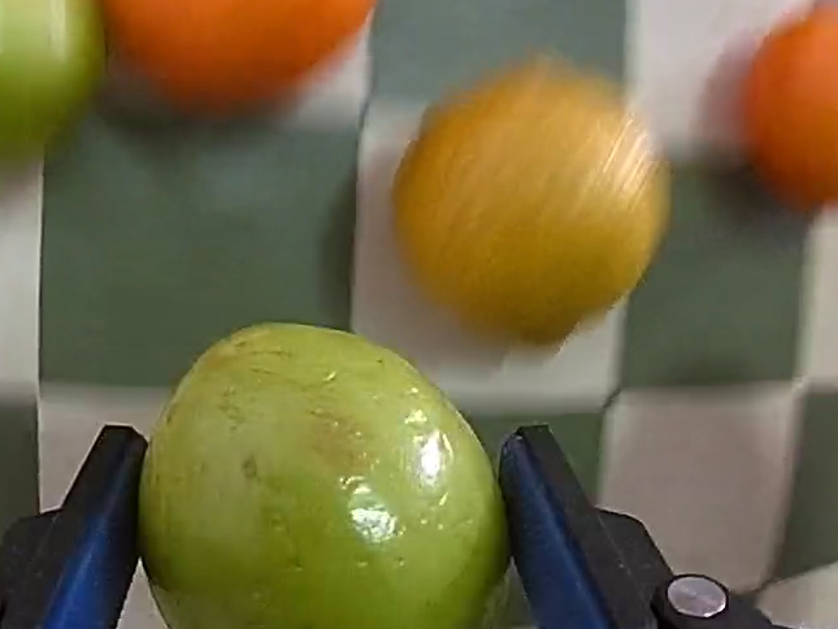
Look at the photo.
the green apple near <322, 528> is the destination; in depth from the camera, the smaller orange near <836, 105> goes closer
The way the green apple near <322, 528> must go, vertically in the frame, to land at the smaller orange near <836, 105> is up.
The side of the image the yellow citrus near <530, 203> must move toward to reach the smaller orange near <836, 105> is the right.
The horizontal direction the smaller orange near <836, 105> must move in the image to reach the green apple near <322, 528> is left.
